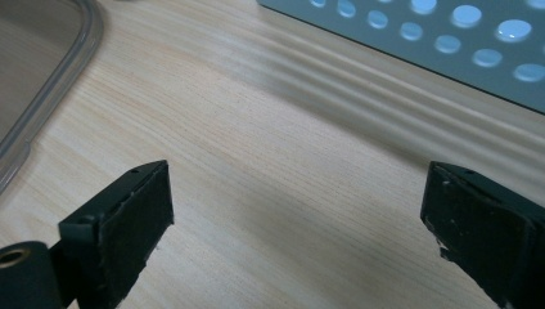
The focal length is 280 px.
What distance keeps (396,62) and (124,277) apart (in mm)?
143

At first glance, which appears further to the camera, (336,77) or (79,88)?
(79,88)

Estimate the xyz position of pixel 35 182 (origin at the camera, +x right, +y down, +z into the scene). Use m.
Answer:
(-0.134, 0.016, 0.157)

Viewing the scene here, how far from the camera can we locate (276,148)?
0.452 ft

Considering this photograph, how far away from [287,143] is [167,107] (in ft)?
0.233

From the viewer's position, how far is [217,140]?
0.144m

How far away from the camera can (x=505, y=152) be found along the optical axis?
0.390 feet

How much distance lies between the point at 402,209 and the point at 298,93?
2.89 inches

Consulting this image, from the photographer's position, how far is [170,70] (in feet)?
0.532

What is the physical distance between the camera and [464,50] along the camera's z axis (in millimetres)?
110

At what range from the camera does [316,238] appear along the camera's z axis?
12.3 centimetres

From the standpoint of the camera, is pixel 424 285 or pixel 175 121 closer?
pixel 424 285

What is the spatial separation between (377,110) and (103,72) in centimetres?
16.1

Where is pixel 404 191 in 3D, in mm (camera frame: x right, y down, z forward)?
(58, 16, 122)

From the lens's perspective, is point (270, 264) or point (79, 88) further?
point (79, 88)

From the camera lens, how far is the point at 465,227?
7.1 cm

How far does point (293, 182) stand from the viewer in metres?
0.132

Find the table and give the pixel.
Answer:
(270, 129)
